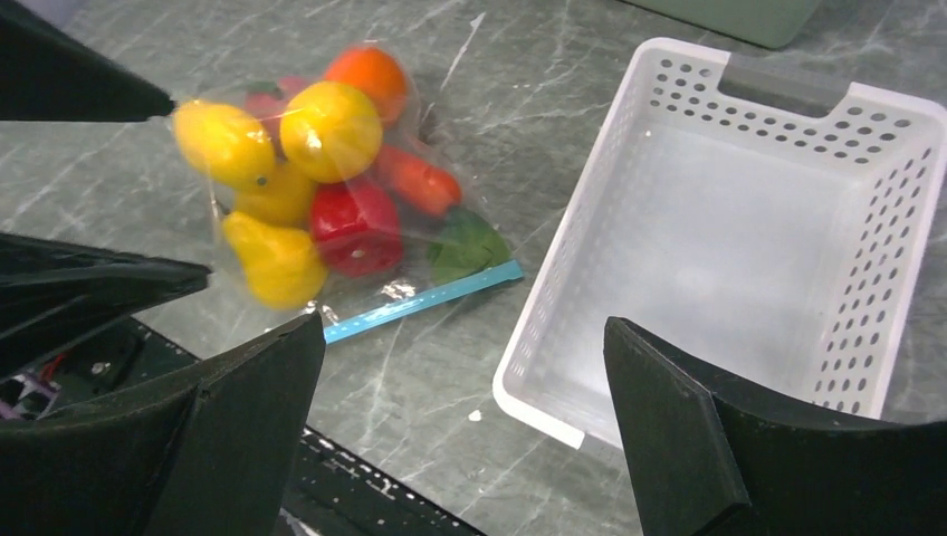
Q1. would 0.4 m of forward travel leave the gripper short of the white basket @ (740, 237)
A1. No.

Q2. Along the approach direction, how far must the gripper still advance to reach the food @ (353, 223)?
A2. 0.181 m.

Q3. From the jaws, how far left or right is the white basket @ (740, 237)?
A3. Right 0.213 m.

Q4. The food @ (353, 223), relative to the gripper: left side or right side?
A4. Left.

